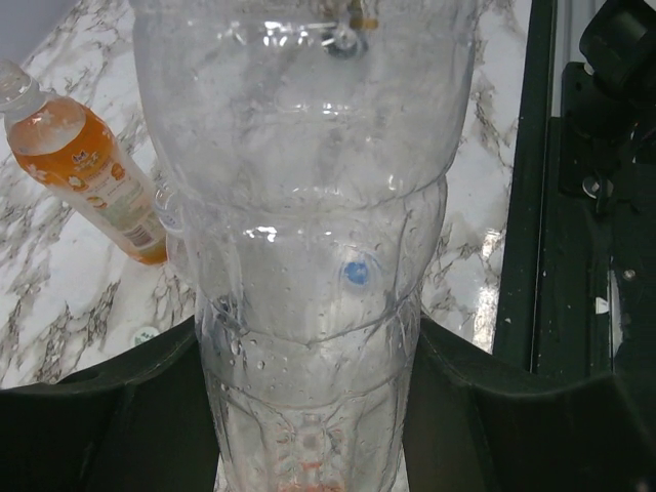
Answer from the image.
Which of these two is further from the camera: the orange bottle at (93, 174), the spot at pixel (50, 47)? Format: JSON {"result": "spot at pixel (50, 47)"}
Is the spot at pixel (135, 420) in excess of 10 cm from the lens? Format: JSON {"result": false}
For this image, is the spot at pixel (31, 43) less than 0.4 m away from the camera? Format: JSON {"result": false}
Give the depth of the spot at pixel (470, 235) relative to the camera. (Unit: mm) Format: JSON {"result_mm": 411}
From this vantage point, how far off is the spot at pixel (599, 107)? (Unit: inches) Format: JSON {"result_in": 16.1}
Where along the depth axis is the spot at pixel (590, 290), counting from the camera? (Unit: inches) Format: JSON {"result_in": 14.8}
